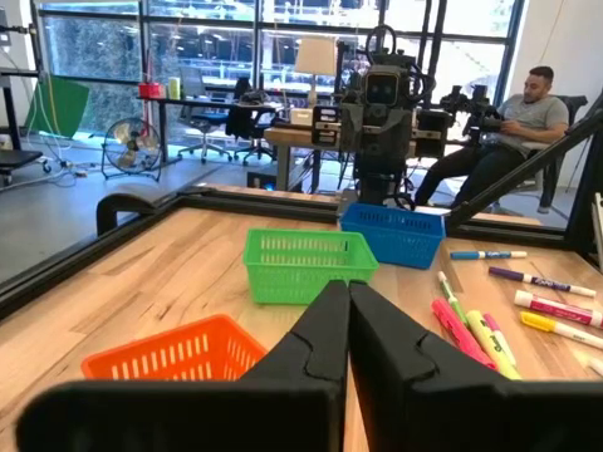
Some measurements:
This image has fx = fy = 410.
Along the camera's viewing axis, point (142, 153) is 4.4 m out.
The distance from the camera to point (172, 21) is 4.2 m.
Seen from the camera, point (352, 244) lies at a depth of 0.5 m.
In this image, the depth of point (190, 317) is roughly 0.4 m.
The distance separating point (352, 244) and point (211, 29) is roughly 4.3 m.
